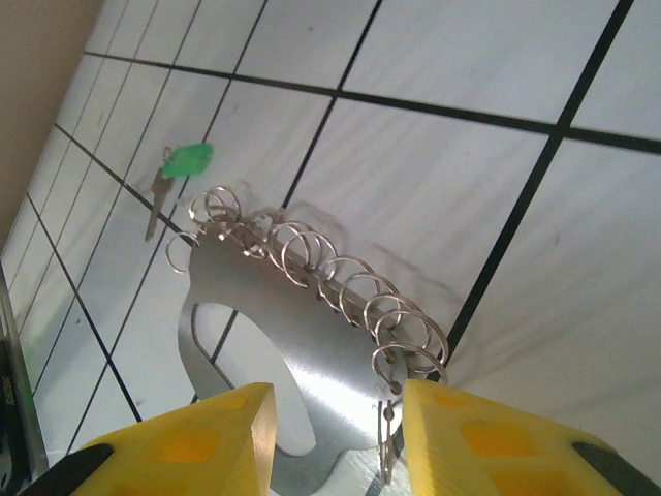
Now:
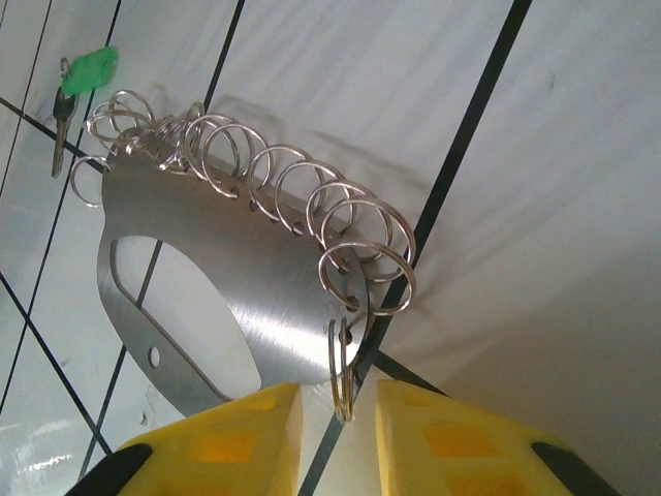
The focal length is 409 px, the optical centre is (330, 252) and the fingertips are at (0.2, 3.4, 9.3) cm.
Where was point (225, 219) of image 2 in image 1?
[295, 303]
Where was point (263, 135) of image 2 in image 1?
[332, 241]
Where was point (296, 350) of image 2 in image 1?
[347, 420]
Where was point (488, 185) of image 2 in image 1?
[506, 310]
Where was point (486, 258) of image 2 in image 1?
[503, 367]
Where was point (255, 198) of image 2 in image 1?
[322, 291]
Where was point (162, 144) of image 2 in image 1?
[246, 231]
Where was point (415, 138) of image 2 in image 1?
[452, 264]
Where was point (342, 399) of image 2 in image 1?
[383, 465]
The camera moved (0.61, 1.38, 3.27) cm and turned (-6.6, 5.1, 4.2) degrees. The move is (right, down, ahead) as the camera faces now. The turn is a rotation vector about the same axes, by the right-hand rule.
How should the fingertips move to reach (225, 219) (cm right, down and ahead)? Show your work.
In image 1: (295, 303)
Lens distortion: small
Corrected for the turn = (295, 303) rotated by (6.6, -5.1, -4.2) degrees = (261, 260)
Disparity in y = 260 - 219 = 41 px
Pixels from centre = 260 - 252 = 8 px
Depth = (focal length * move down - pixels from centre * move ahead) / disparity = (409 * 1.38 - 8 * 3.27) / 41 = (564.42 - 26.16) / 41 = 538.26 / 41 = 13.1 cm
Right of the camera = (x - centre x) * depth / focal length = (225 - 330) * 13.1 / 409 = -3.4 cm
Down from the camera = (y - centre y) * depth / focal length = (219 - 252) * 13.1 / 409 = -1.1 cm
Offset = (right, down, depth) - fingertips = (-3.4, -1.1, 13.1) - (0.2, 3.4, 9.3) = (-3.6, -4.5, 3.8) cm
Is that point where the fingertips would close? no
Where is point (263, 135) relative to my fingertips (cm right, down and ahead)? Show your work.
In image 1: (332, 241)
Lens distortion: small
Corrected for the turn = (332, 241) rotated by (6.6, -5.1, -4.2) degrees = (293, 195)
Disparity in y = 195 - 135 = 60 px
Pixels from centre = 195 - 252 = -57 px
Depth = (focal length * move down - pixels from centre * move ahead) / disparity = (409 * 1.38 - (-57) * 3.27) / 60 = (564.42 - (-186.39)) / 60 = 750.81 / 60 = 12.5 cm
Right of the camera = (x - centre x) * depth / focal length = (263 - 330) * 12.5 / 409 = -2.0 cm
Down from the camera = (y - centre y) * depth / focal length = (135 - 252) * 12.5 / 409 = -3.6 cm
Offset = (right, down, depth) - fingertips = (-2.0, -3.6, 12.5) - (0.2, 3.4, 9.3) = (-2.2, -7.0, 3.2) cm
Is that point where the fingertips would close? no
